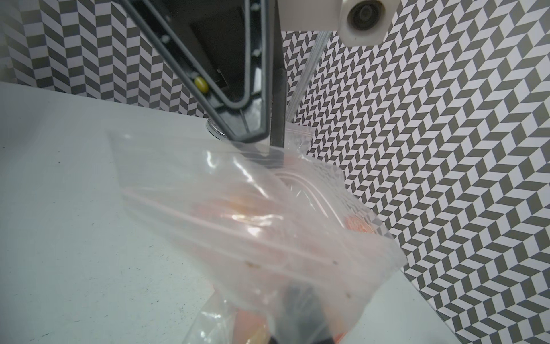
Roughly how much farther back than the spot at pixel column 168, row 325 is the spot at pixel column 475, row 67? 170 mm
Which has the larger depth value, the spot at pixel column 344, row 133 or the spot at pixel column 436, row 205? The spot at pixel column 344, row 133
The spot at pixel column 222, row 98 vs the spot at pixel column 487, row 320: is the first one nearer the camera? True or false? True
How much distance separates the camera from the spot at pixel column 199, row 328? 239 mm
